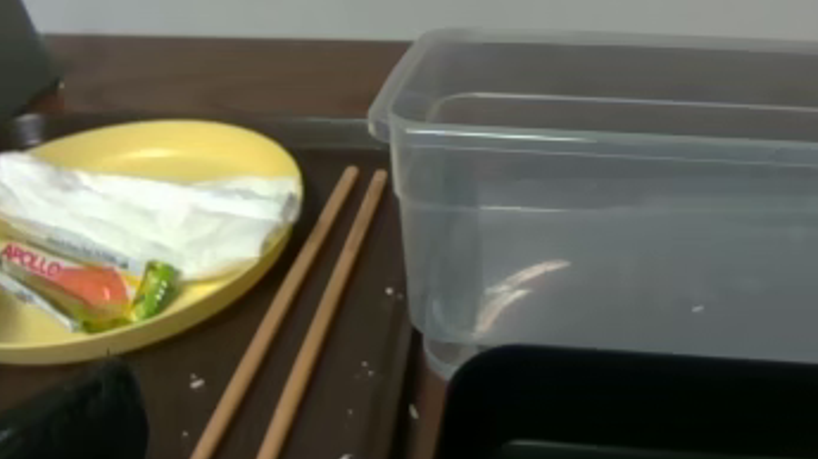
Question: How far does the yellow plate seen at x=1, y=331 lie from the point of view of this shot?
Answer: 13.1 in.

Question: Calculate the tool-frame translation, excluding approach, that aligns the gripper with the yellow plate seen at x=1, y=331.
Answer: 8.8 in left, then 5.5 in down.

